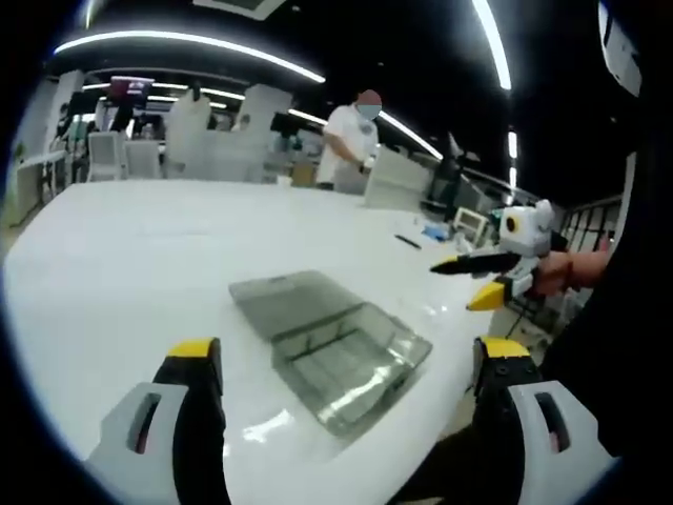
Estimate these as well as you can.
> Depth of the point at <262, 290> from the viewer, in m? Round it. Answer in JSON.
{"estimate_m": 0.31}
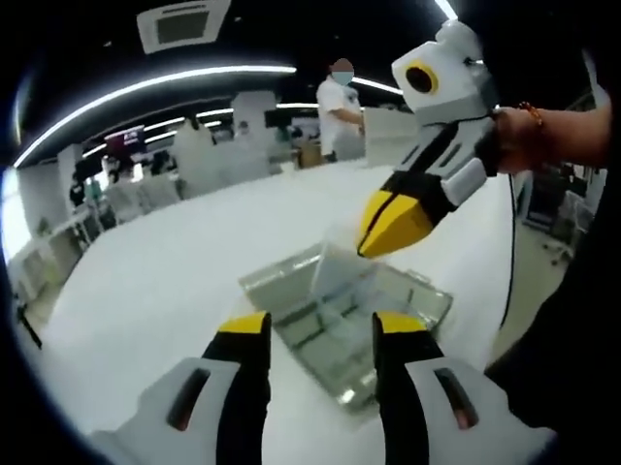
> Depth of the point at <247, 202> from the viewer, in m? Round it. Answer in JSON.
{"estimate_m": 0.72}
